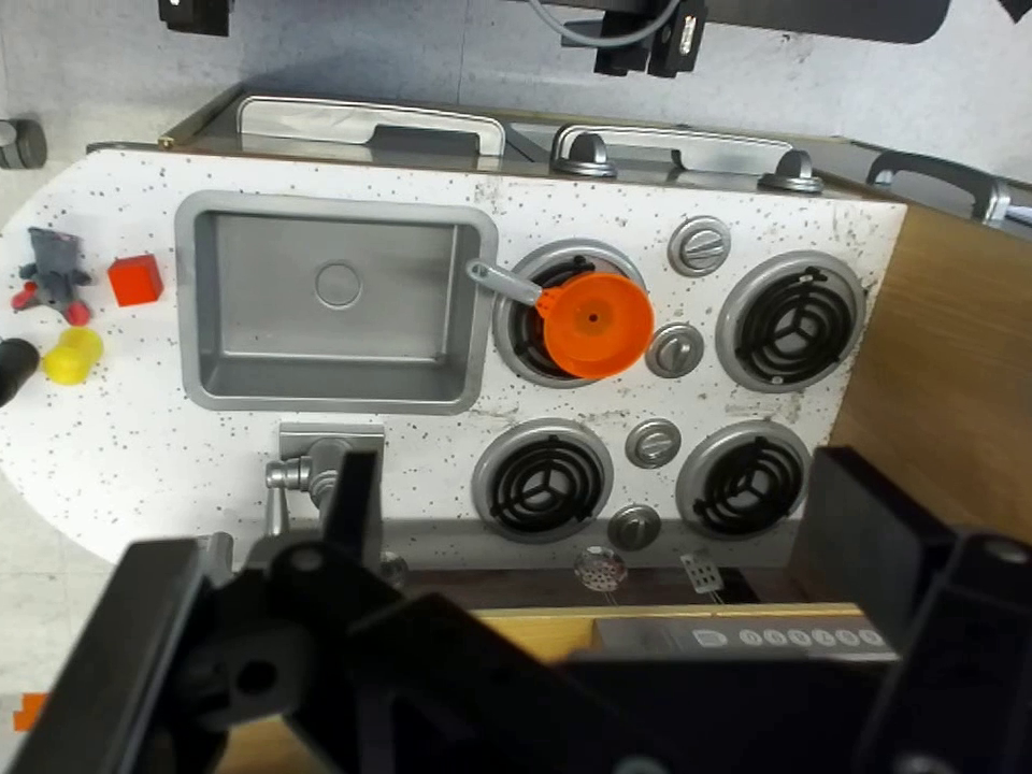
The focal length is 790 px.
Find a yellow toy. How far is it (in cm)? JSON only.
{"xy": [73, 356], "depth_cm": 60.7}
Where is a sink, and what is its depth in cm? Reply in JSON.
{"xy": [335, 403], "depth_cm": 67.8}
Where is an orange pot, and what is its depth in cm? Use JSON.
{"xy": [597, 324], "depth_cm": 64.3}
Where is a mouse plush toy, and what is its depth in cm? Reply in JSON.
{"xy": [55, 267], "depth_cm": 57.4}
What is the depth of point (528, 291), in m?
0.61
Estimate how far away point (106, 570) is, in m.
1.35
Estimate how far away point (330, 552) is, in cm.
11.5
